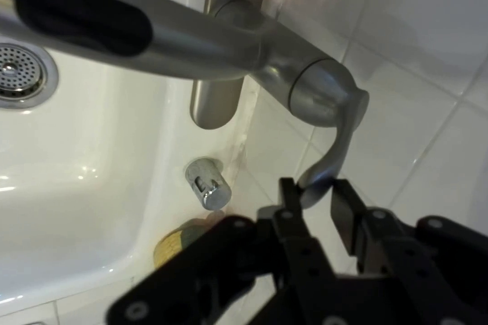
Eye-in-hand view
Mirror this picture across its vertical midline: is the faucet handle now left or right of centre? left
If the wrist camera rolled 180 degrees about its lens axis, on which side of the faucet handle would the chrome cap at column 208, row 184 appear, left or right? right
